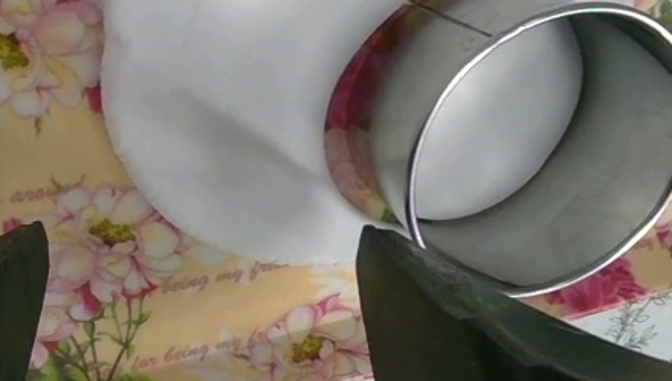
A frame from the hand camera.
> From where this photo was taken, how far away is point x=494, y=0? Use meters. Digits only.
0.152
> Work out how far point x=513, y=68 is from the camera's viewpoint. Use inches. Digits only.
7.0
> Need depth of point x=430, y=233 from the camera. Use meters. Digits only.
0.188
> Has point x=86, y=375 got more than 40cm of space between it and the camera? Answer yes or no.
no
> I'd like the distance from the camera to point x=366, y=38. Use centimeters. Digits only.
15.8
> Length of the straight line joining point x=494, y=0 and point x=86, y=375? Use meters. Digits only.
0.138
